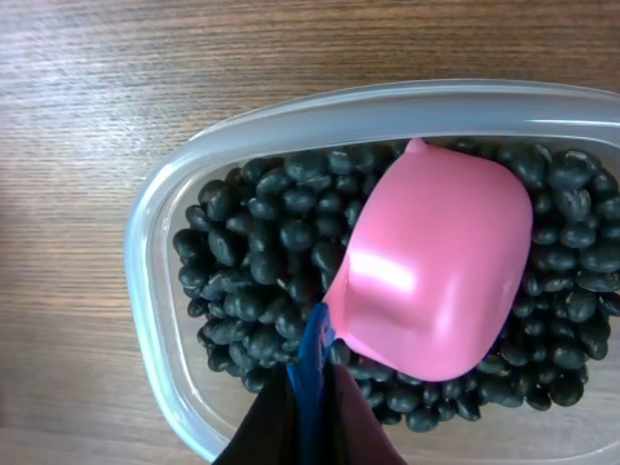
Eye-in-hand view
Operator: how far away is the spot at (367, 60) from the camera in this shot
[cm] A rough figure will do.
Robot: 16 centimetres
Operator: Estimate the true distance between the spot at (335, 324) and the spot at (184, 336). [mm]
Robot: 53 millimetres
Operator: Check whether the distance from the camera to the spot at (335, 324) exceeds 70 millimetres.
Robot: Yep
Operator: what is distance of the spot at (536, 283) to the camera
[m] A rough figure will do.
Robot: 0.13 metres
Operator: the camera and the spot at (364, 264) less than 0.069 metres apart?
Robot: Nope
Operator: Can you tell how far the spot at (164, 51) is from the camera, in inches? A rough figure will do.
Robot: 7 inches
